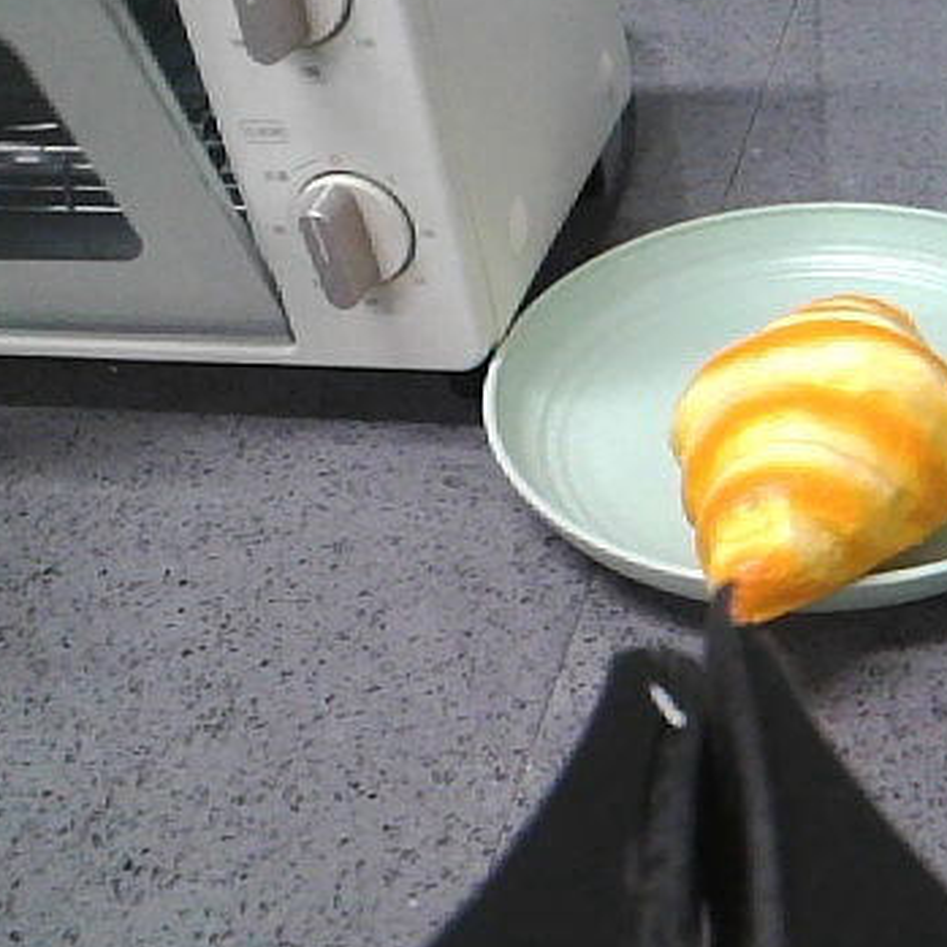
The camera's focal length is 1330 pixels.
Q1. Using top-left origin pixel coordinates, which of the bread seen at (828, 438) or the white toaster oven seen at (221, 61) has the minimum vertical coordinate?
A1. the white toaster oven

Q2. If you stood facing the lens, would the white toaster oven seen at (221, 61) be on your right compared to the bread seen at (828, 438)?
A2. yes

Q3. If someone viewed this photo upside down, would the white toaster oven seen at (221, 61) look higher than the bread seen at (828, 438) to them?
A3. no

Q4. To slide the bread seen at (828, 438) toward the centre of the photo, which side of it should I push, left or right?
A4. right

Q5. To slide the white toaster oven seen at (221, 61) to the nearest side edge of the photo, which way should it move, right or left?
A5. left

